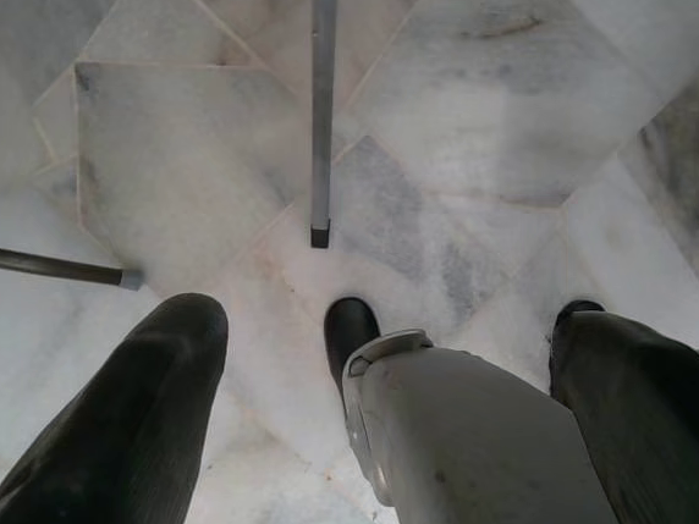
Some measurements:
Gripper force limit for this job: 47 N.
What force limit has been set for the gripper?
The gripper force limit is set to 47 N.
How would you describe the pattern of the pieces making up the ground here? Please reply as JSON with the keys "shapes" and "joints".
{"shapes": "irregular, angular pieces", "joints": "thin, pale pinkish lines"}
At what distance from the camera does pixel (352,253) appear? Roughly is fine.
The camera is 0.62 meters from pixel (352,253).
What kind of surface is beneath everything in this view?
A polished stone floor
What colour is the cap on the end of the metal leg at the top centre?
The cap on the end of that leg is black.
